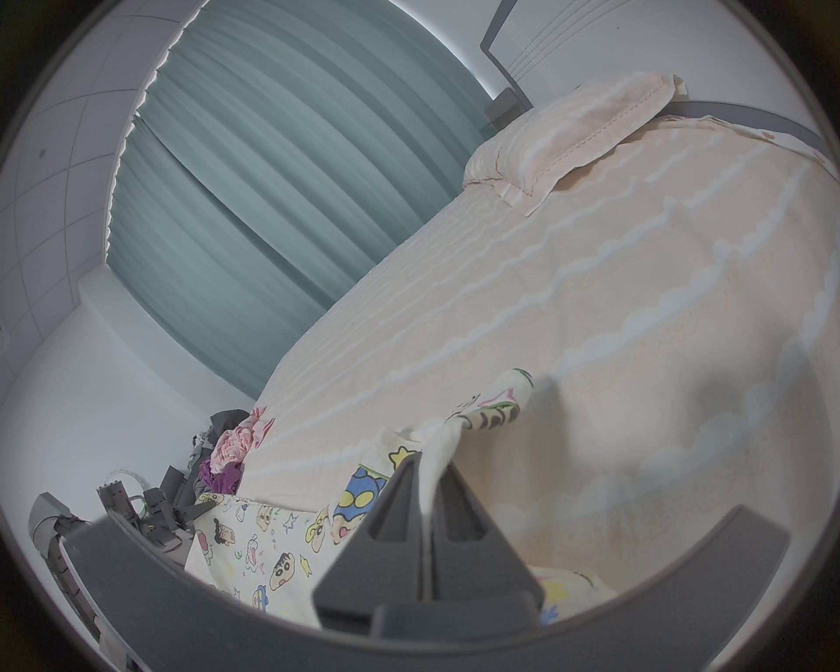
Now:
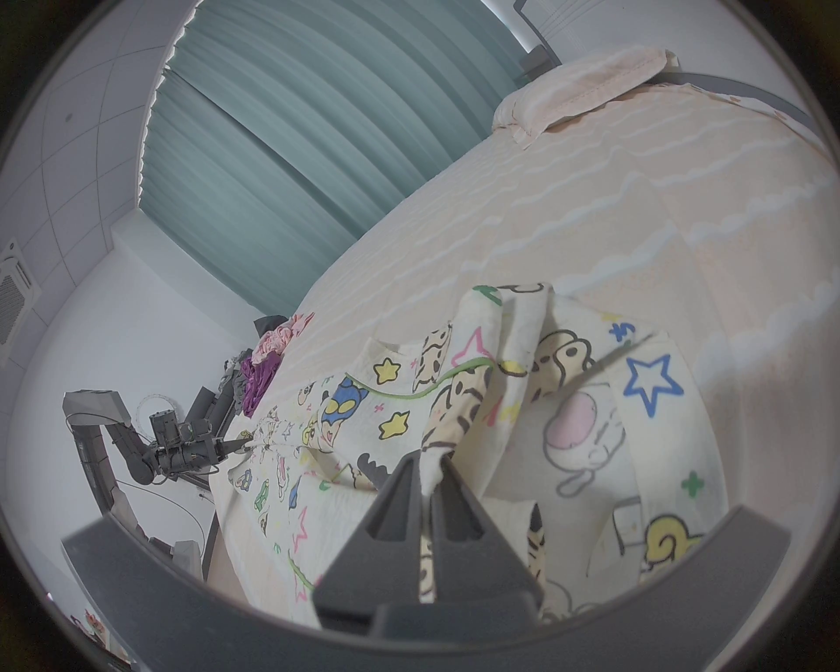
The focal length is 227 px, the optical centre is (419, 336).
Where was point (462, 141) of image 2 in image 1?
[431, 201]
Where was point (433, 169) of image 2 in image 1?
[403, 233]
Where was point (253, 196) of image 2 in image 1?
[217, 263]
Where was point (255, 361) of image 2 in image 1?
[214, 469]
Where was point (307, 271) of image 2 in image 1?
[275, 343]
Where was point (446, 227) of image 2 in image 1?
[435, 357]
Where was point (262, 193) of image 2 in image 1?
[226, 260]
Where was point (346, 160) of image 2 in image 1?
[311, 226]
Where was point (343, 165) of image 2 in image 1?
[308, 231]
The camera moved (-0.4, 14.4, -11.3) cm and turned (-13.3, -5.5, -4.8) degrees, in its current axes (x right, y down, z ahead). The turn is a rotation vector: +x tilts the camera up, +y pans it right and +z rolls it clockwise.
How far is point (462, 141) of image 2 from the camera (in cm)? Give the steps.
Match in image 1: (431, 201)
Lens distortion: too large to triangulate
Estimated depth ≈ 103.0 cm
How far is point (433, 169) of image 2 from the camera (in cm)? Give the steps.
Match in image 1: (403, 233)
Lens distortion: too large to triangulate
Estimated depth ≈ 117.3 cm
